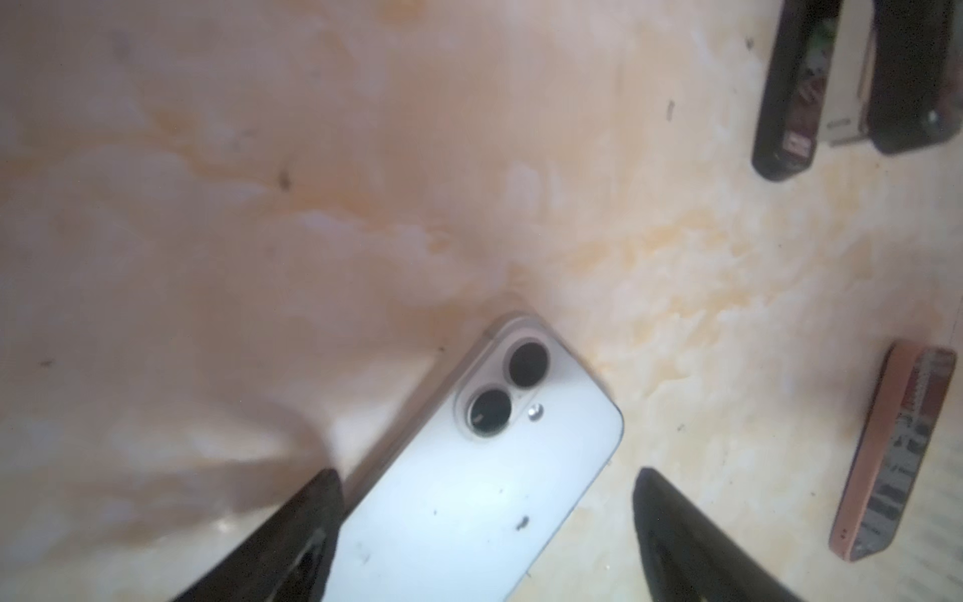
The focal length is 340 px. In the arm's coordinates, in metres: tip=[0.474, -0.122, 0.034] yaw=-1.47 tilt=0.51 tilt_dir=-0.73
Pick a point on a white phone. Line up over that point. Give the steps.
White phone: pixel (446, 534)
Going straight down, the gripper lands at: (467, 460)
Gap right in the image ≈ -0.006 m
Gap up in the image ≈ -0.023 m
Image right, in the arm's axes = (cos(yaw), sin(yaw)) = (cos(-1.47), sin(-1.47)) = (0.101, -0.995)
Image up, in the arm's axes = (-sin(yaw), cos(yaw)) = (0.995, 0.101)
Move = gap right * image right + gap up * image up = -0.006 * (0.101, -0.995) + (-0.023) * (0.995, 0.101) = (-0.023, 0.004) m
Goal = tip + move = (0.474, -0.122) + (-0.023, 0.004) = (0.451, -0.118) m
Length of the move = sqrt((-0.023)^2 + 0.004^2) = 0.023 m
Lined up to begin with (within 0.02 m)? 0.023 >= 0.02, so no
